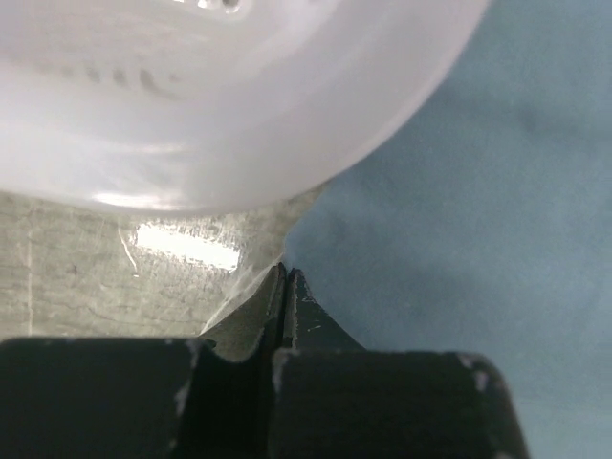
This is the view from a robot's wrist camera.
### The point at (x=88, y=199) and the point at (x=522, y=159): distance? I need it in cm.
17.1 cm

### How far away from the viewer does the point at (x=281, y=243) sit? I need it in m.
0.156 m

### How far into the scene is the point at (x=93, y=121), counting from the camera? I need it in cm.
13.7 cm

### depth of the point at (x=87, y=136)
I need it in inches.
5.4 in

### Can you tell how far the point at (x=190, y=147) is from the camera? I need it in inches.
5.5 in

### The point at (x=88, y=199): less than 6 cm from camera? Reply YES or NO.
NO

